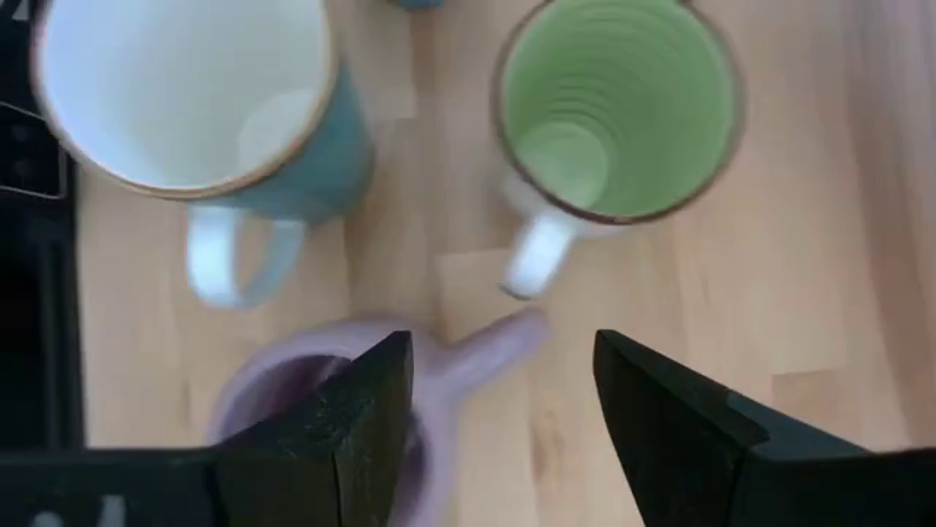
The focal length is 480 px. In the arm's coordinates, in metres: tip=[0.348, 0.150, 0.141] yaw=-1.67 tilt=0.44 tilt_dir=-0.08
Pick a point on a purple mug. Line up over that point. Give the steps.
Purple mug: at (435, 384)
Where the gripper would land: (495, 332)
Gap right in the picture ≈ -0.021 m
Gap up in the picture ≈ -0.016 m
Picture right, in the arm's axes = (cos(yaw), sin(yaw)) = (cos(-1.67), sin(-1.67)) = (-0.099, -0.995)
Picture up, in the arm's axes = (-sin(yaw), cos(yaw)) = (0.995, -0.099)
Move = gap right × picture right + gap up × picture up = -0.021 × (-0.099, -0.995) + (-0.016) × (0.995, -0.099) = (-0.014, 0.022) m
New position = tip + move = (0.348, 0.150) + (-0.014, 0.022) = (0.334, 0.172) m
Length of the move = √((-0.014)² + 0.022²) = 0.026 m
Lined up to begin with (within 0.02 m)? 0.026 ≥ 0.02, so no
